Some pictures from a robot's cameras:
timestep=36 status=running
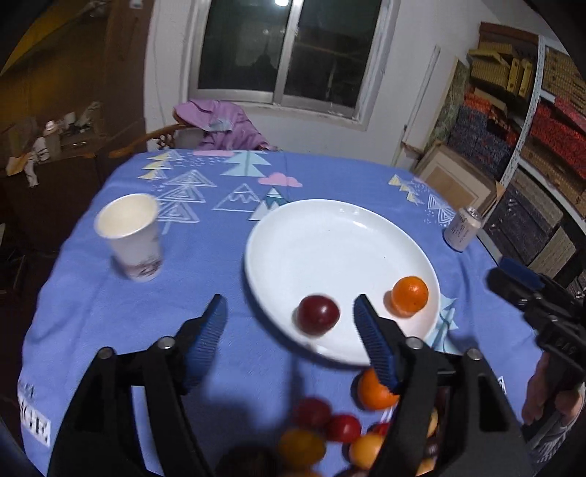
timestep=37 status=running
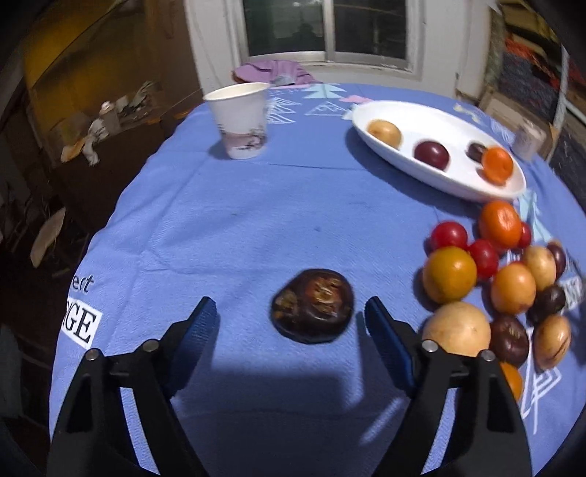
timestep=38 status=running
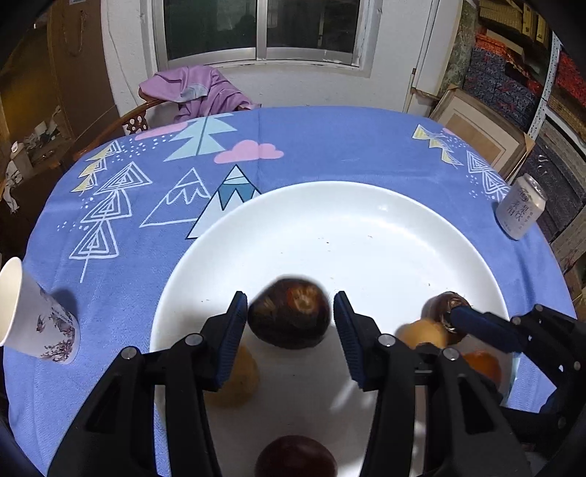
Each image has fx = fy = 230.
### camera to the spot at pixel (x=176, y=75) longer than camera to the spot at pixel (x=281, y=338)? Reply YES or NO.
YES

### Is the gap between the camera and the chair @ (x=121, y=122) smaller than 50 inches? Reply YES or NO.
YES

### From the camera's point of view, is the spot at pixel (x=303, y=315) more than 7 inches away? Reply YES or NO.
NO

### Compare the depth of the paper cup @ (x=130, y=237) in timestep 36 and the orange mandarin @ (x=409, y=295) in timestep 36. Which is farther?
orange mandarin

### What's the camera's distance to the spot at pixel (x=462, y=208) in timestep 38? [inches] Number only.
9.3

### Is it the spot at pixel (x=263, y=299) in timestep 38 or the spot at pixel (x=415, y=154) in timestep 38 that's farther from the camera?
spot at pixel (x=415, y=154) in timestep 38

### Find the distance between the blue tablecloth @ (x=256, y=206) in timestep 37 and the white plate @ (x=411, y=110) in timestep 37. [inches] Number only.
12.5

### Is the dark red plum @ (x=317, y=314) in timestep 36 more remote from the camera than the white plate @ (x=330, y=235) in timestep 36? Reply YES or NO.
NO

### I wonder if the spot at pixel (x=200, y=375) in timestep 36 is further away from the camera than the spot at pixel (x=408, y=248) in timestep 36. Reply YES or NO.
NO

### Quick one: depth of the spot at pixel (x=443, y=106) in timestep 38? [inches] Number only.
37.0

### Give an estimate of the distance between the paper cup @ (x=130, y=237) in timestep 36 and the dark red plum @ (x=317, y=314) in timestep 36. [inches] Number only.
7.4

